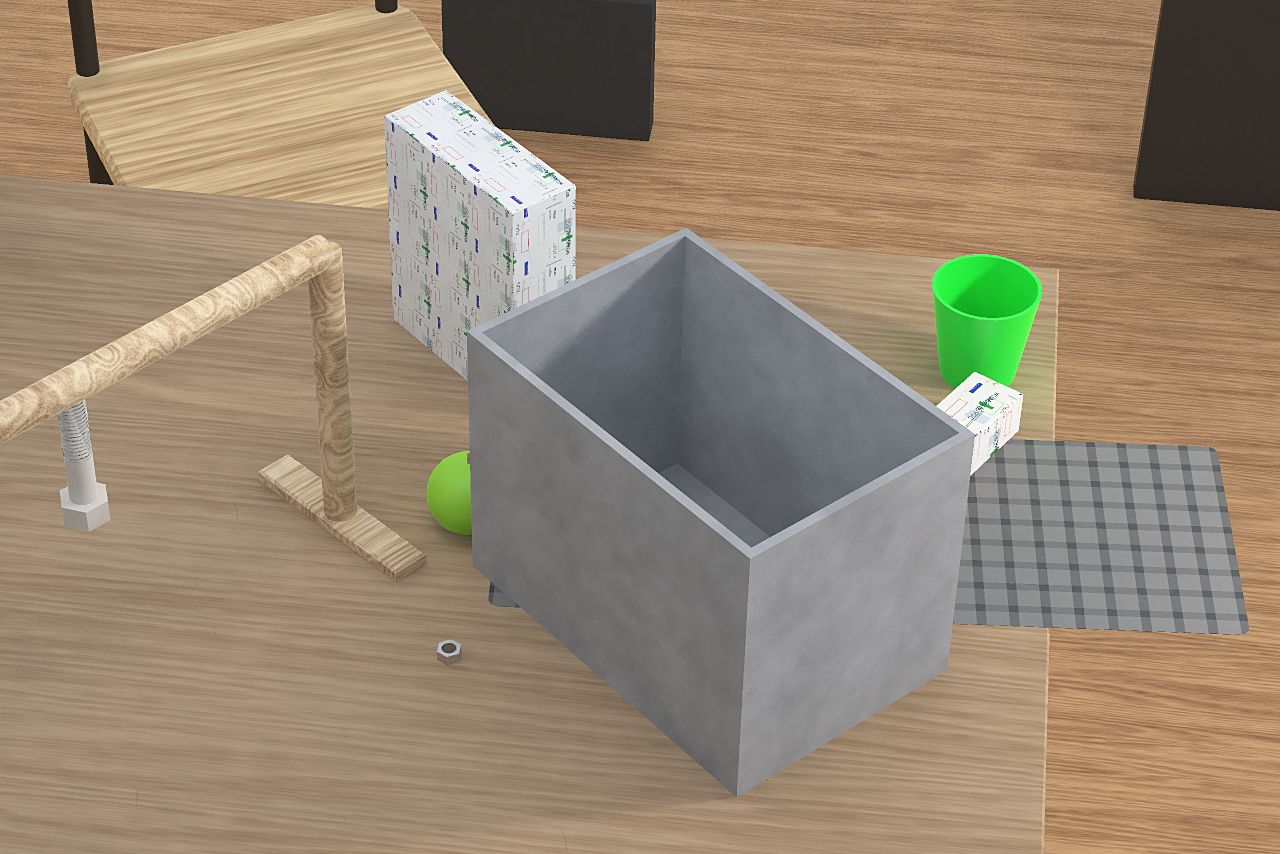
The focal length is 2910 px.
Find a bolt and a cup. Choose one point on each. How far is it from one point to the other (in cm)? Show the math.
Bolt: at (80, 473), depth ≈ 196.7 cm
Cup: at (983, 316), depth ≈ 236.1 cm
Difference in the image plane ≈ 66.8 cm
Depth difference = 236.1 - 196.7 = 39.4 cm
Distance = √(difference in the image plane² + depth difference²) = √(66.8² + 39.4²) = 77.6 cm
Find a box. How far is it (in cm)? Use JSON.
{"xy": [469, 223], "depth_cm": 222.8}
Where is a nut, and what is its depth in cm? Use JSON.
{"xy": [449, 656], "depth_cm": 208.0}
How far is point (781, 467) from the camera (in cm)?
214.1
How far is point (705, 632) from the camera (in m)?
1.933
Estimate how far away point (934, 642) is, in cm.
205.7
